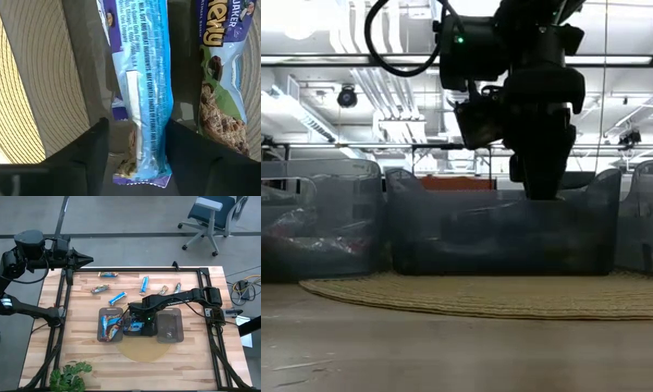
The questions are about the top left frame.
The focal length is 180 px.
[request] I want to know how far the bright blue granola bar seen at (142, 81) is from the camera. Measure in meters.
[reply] 0.086 meters.
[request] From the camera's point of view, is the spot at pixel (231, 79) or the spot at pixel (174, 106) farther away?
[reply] The spot at pixel (174, 106).
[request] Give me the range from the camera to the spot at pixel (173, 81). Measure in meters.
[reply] 0.137 meters.
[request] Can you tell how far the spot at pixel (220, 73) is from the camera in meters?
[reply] 0.101 meters.
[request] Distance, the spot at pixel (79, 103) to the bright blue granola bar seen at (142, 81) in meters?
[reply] 0.086 meters.
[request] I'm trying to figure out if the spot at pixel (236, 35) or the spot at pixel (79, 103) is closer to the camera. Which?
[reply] The spot at pixel (236, 35).
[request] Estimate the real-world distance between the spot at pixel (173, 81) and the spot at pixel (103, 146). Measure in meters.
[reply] 0.079 meters.
